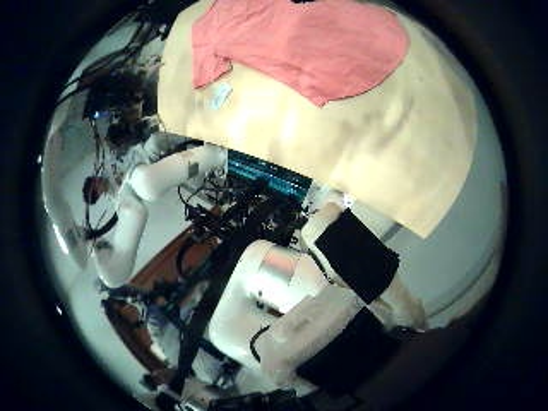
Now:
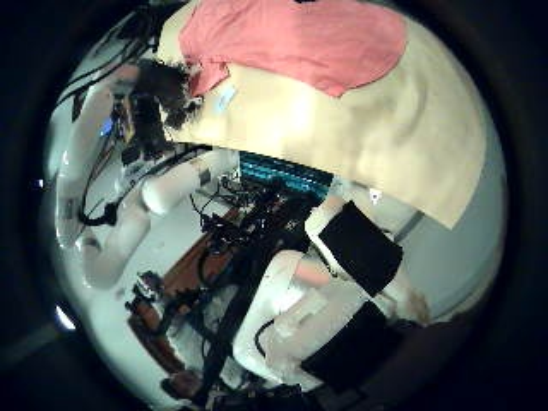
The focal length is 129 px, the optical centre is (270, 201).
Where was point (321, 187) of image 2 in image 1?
[300, 190]
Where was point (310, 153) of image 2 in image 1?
[292, 158]
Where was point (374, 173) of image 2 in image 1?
[350, 182]
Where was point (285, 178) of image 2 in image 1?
[268, 179]
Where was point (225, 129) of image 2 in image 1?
[218, 126]
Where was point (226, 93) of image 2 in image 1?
[224, 90]
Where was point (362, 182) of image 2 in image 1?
[339, 189]
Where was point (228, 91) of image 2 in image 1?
[225, 89]
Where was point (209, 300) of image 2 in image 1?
[187, 293]
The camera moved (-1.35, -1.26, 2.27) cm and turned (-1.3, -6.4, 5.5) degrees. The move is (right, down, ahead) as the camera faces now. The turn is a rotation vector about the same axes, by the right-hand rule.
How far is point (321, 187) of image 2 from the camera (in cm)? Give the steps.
In image 1: (300, 190)
Lens distortion: small
With the camera's turn undone = (300, 190) rotated by (1.3, 6.4, -5.5) degrees = (314, 183)
Parallax in x = 314 − 321 = -7 px, too small to triangulate
Estimated depth ≈ 36.9 cm
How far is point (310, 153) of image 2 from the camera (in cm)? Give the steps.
In image 1: (292, 158)
Lens distortion: small
With the camera's turn undone = (292, 158) rotated by (1.3, 6.4, -5.5) degrees = (303, 151)
Parallax in x = 303 − 310 = -7 px, too small to triangulate
Estimated depth ≈ 28.1 cm
